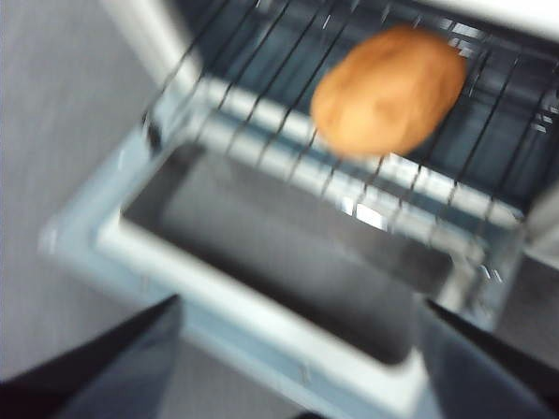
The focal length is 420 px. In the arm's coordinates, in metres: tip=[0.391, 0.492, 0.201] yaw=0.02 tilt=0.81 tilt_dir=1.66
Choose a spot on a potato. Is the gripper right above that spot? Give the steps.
Potato: pixel (388, 91)
Where the gripper would land: (317, 357)
Error right in the picture ≈ 0.039 m
Error up in the picture ≈ 0.121 m
Picture right, in the arm's axes = (cos(yaw), sin(yaw)) = (cos(0.02), sin(0.02)) = (1.000, 0.020)
Picture up, in the arm's axes = (-sin(yaw), cos(yaw)) = (-0.020, 1.000)
Move = error right × picture right + error up × picture up = 0.039 × (1.000, 0.020) + 0.121 × (-0.020, 1.000) = (0.037, 0.122) m
Goal = tip + move = (0.391, 0.492) + (0.037, 0.122) = (0.428, 0.614) m
Distance to move = √(0.037² + 0.122²) = 0.127 m
Lined up (within 0.02 m)? 0.127 ≥ 0.02, so no
